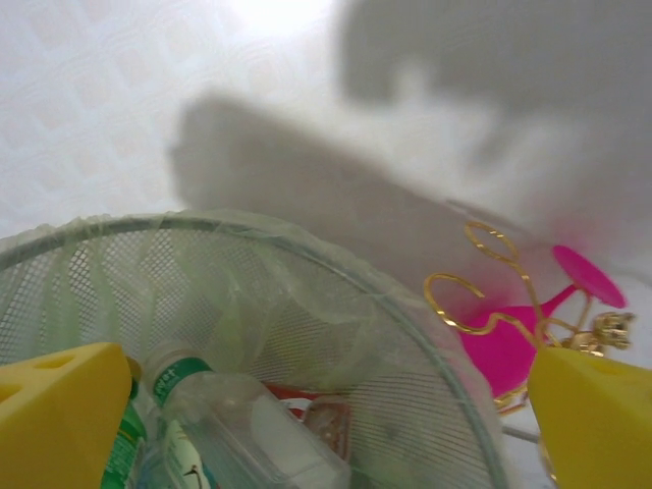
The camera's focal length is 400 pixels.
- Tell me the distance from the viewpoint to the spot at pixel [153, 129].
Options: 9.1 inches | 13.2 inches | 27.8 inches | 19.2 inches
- 13.2 inches
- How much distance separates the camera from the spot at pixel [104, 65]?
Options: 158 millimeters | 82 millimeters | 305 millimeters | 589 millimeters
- 305 millimeters
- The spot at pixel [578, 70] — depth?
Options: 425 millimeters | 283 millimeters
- 283 millimeters
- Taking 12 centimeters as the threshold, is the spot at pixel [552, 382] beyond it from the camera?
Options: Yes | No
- No
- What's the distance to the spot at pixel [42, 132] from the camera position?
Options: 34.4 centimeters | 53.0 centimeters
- 34.4 centimeters
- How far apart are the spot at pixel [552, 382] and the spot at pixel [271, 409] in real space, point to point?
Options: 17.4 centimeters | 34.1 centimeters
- 17.4 centimeters
